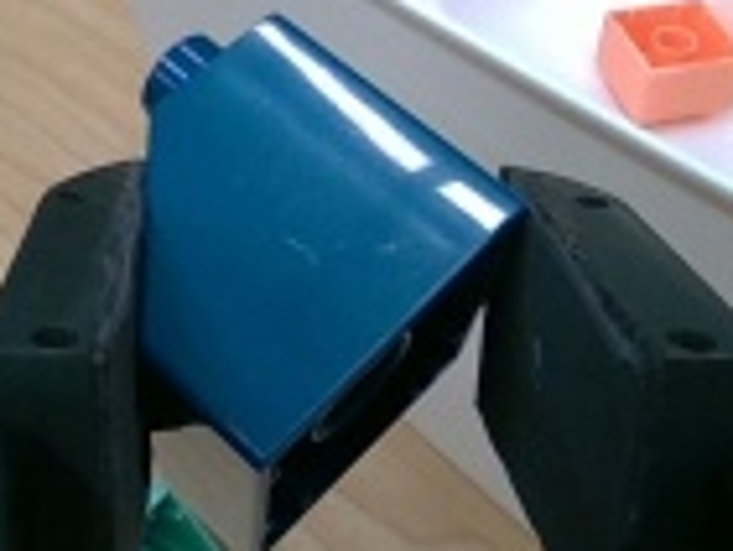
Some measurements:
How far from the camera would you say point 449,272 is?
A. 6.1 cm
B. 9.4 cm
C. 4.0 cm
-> B
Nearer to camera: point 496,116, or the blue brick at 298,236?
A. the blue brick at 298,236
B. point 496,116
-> A
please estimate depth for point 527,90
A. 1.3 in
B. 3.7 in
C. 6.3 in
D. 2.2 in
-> C
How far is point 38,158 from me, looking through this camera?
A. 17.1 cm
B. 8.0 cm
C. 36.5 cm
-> C
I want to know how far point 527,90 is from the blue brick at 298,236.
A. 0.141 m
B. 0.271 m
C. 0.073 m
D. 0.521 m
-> C
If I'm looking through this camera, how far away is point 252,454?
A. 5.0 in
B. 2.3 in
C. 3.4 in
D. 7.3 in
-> C
